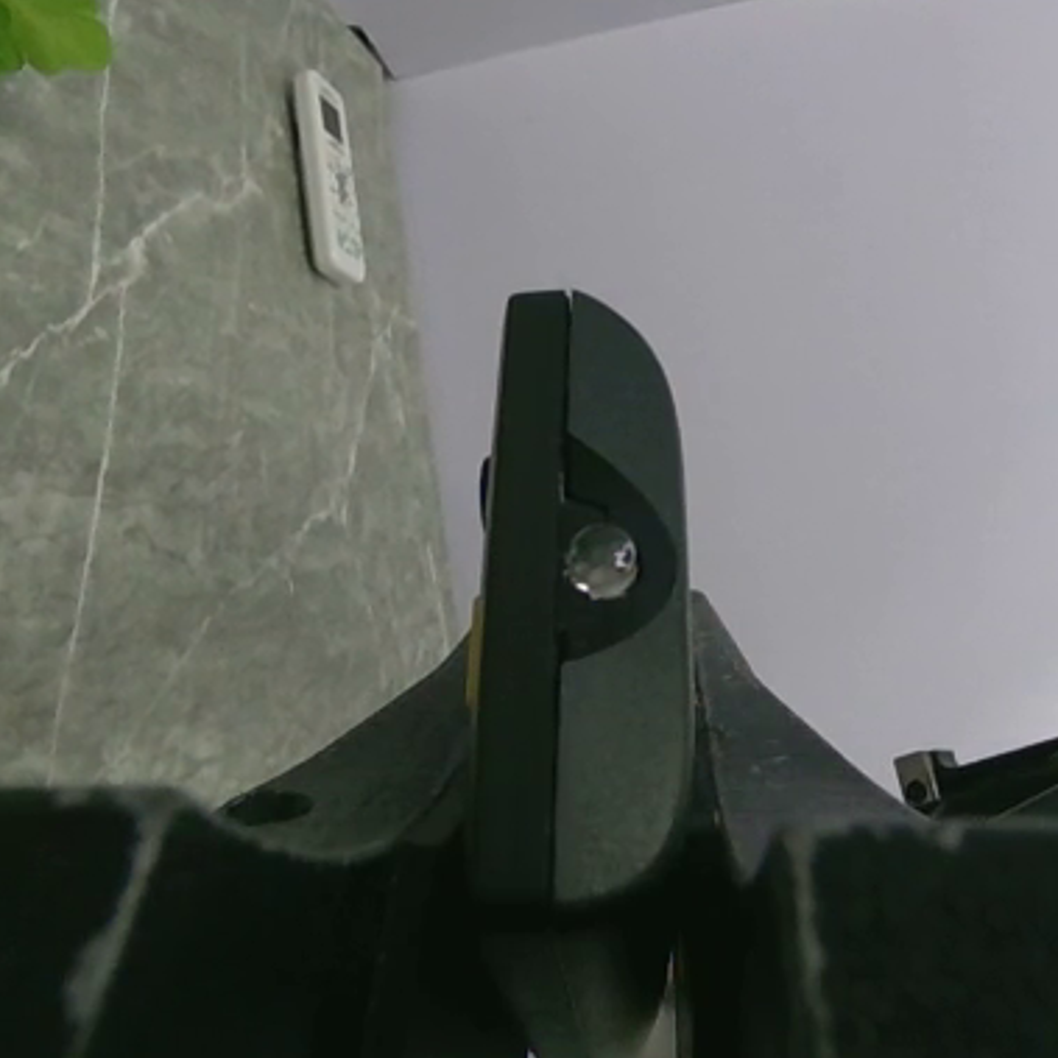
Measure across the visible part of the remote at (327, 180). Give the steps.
Actual span ≈ 13.8 cm
Edges: (314, 70), (341, 283)
Span in the image = √((341 - 314)² + (283 - 70)²) = 215 px
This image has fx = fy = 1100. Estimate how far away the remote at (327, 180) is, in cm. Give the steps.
Distance from the camera = focal length × actual span / span in the image = 1100 × 13.8 / 215 = 70.6 cm
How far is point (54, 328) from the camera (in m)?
0.427
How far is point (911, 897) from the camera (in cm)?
3.2
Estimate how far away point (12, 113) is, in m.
0.423
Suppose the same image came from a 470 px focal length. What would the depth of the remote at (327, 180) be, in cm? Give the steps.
Distance from the camera = focal length × actual span / span in the image = 470 × 13.8 / 215 = 30.2 cm
